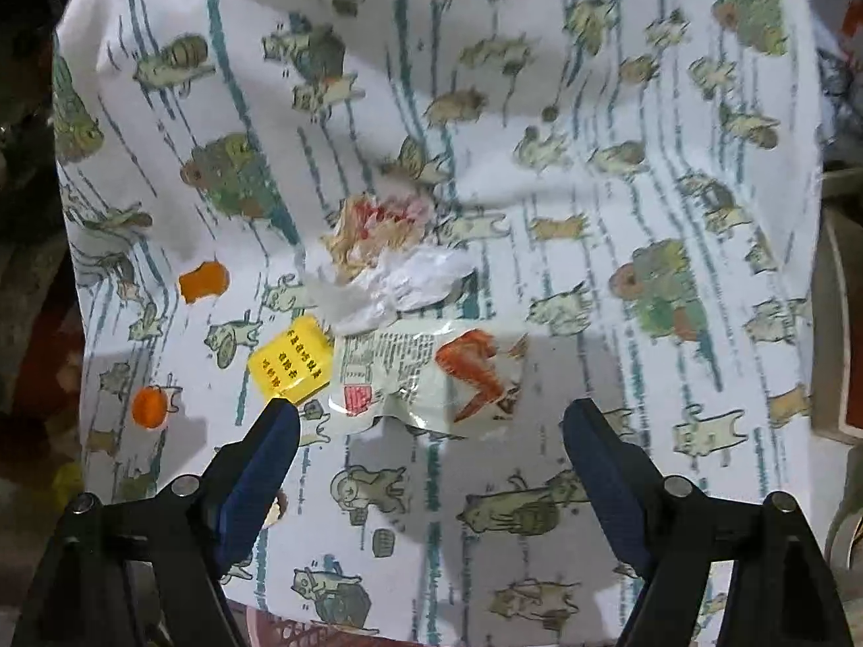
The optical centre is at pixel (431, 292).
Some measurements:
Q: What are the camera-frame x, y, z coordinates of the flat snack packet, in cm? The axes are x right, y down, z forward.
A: (0.1, 4.3, 22.1)
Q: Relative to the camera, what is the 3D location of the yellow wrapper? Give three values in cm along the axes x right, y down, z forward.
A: (-8.8, 4.6, 24.7)
